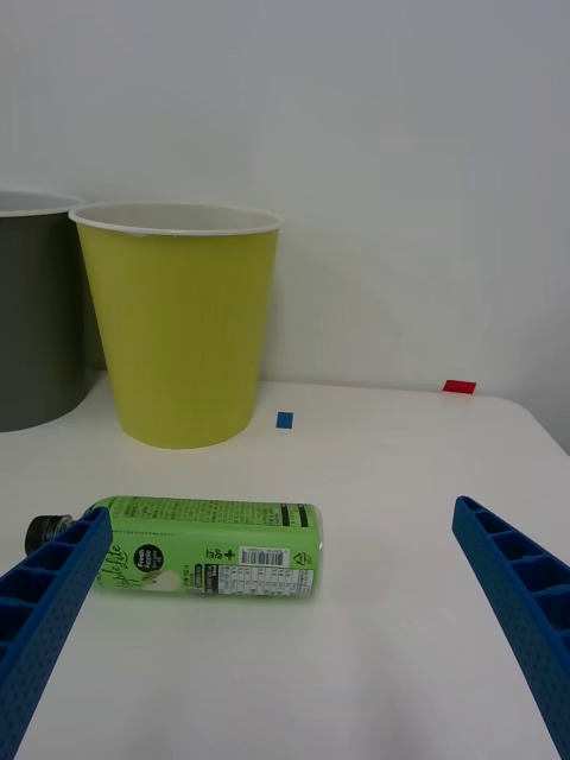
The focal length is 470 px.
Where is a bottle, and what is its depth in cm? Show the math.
Position in the image: (147, 542)
Opposite edges: (201, 592), (205, 501)
Apparent span = √((205 − 201)² + (592 − 501)²) = 91 px
Physical span ≈ 6.1 cm
Distance from the camera = focal length × physical span ÷ apparent span = 470 × 6.1 ÷ 91 = 31.5 cm
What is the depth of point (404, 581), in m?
0.359
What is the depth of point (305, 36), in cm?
47.8
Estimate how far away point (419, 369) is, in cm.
65.3
